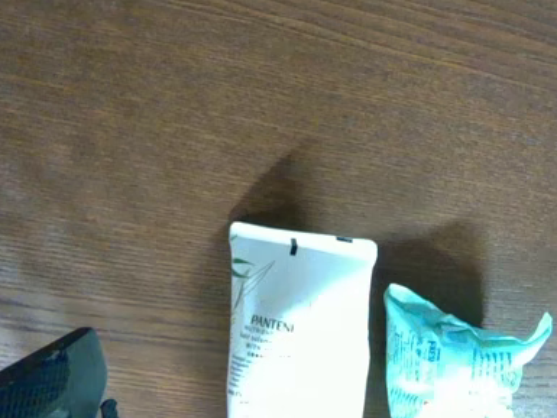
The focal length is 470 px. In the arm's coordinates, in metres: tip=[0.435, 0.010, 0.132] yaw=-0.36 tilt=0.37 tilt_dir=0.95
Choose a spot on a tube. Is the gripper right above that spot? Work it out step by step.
Tube: pixel (301, 271)
Going straight down, the gripper lands at: (314, 239)
Error right in the image: about -0.006 m
Error up in the image: about -0.013 m
Image right, in the arm's axes = (cos(yaw), sin(yaw)) = (cos(-0.36), sin(-0.36)) = (0.936, -0.352)
Image up, in the arm's axes = (-sin(yaw), cos(yaw)) = (0.352, 0.936)
Move = error right * image right + error up * image up = -0.006 * (0.936, -0.352) + (-0.013) * (0.352, 0.936) = (-0.010, -0.010) m
New position = tip + move = (0.435, 0.010) + (-0.010, -0.010) = (0.425, 0.000) m
Length of the move = sqrt((-0.010)^2 + (-0.010)^2) = 0.014 m
Lined up (within 0.02 m)? 0.014 < 0.02, so yes
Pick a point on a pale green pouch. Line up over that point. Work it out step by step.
Pale green pouch: pixel (455, 363)
Going straight down, the gripper lands at: (314, 239)
Error right in the image: about 0.062 m
Error up in the image: about -0.053 m
Image right, in the arm's axes = (cos(yaw), sin(yaw)) = (cos(-0.36), sin(-0.36)) = (0.936, -0.352)
Image up, in the arm's axes = (-sin(yaw), cos(yaw)) = (0.352, 0.936)
Move = error right * image right + error up * image up = 0.062 * (0.936, -0.352) + (-0.053) * (0.352, 0.936) = (0.039, -0.071) m
New position = tip + move = (0.435, 0.010) + (0.039, -0.071) = (0.474, -0.061) m
Length of the move = sqrt(0.039^2 + (-0.071)^2) = 0.081 m
Lined up before moving (within 0.02 m)? 0.081 >= 0.02, so no
